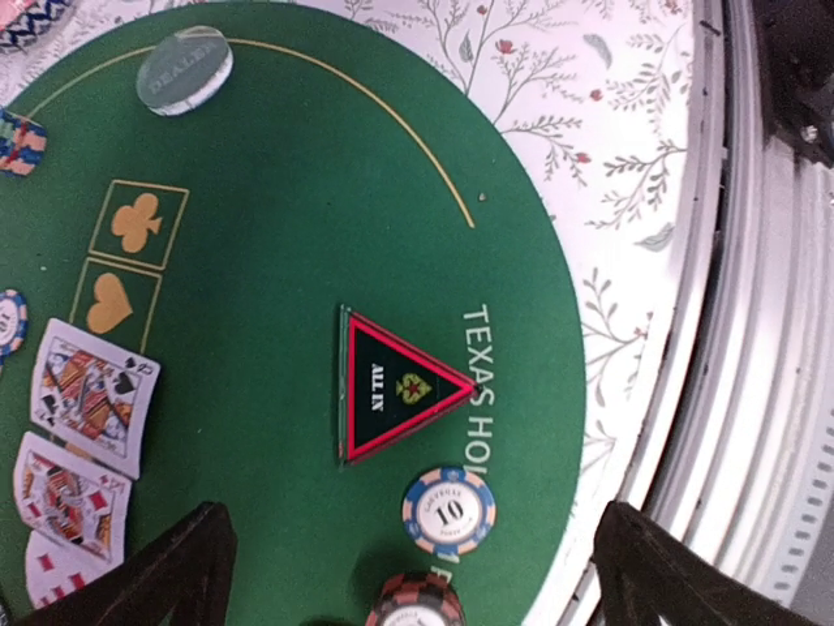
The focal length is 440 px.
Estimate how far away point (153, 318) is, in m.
0.191
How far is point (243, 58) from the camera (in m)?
0.213
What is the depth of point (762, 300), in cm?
19.3
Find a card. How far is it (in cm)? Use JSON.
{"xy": [91, 385], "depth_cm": 18.3}
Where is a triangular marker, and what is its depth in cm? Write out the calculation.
Position in the image: (398, 390)
Opposite edges: (340, 385), (477, 387)
Size in the image = sqrt((477 - 340)^2 + (387 - 385)^2) = 137 px
Actual size: about 5.8 cm
Distance = focal length * actual size / size in the image = 440 * 5.8 / 137 = 18.6 cm
